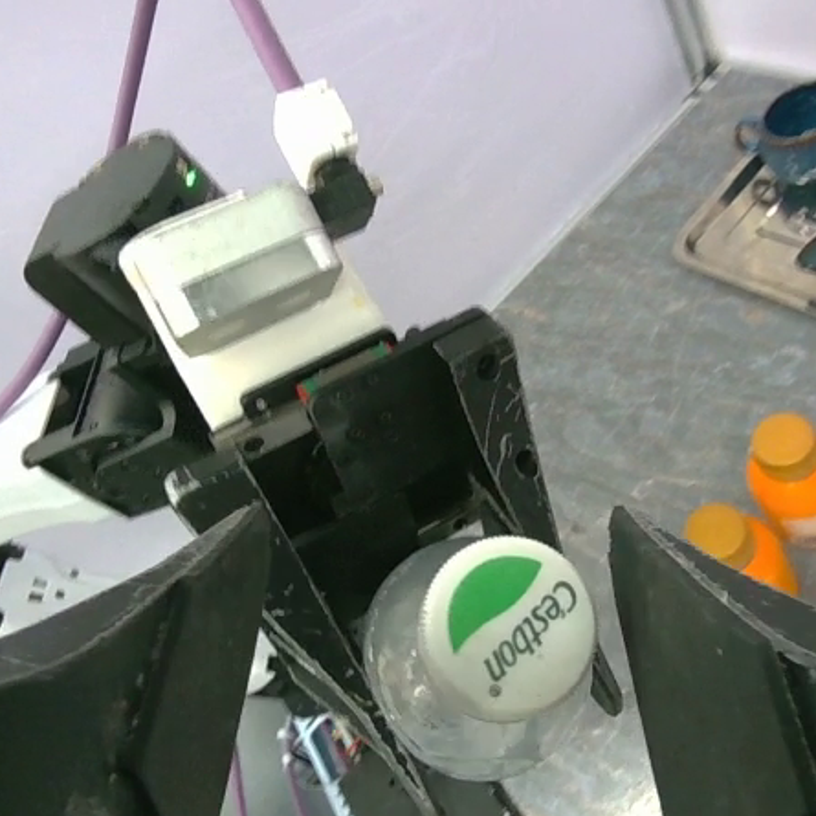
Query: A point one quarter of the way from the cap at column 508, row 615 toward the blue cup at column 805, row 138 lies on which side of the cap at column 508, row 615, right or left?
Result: Right.
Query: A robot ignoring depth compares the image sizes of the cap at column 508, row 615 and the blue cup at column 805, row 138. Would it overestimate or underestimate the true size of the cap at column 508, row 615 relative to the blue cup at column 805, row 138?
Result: Overestimate.
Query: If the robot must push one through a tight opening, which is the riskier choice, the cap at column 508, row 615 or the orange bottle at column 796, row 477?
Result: The orange bottle.
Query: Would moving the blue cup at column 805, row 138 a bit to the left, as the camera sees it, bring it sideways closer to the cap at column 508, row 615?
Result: Yes.
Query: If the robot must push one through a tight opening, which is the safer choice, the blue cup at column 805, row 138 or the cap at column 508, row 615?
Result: The cap.
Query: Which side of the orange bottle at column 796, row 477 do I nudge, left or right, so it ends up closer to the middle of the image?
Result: Right.
